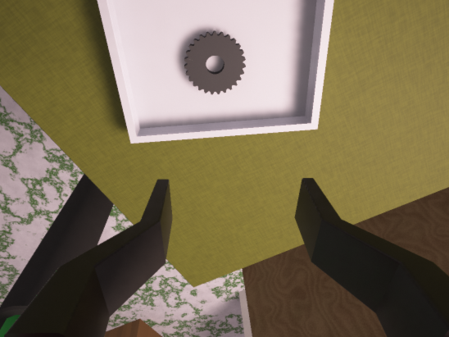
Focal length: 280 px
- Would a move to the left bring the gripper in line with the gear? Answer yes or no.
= yes
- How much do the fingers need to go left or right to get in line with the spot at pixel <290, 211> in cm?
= right by 8.4
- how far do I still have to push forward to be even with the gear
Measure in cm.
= 14.6
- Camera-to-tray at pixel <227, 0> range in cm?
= 21.7
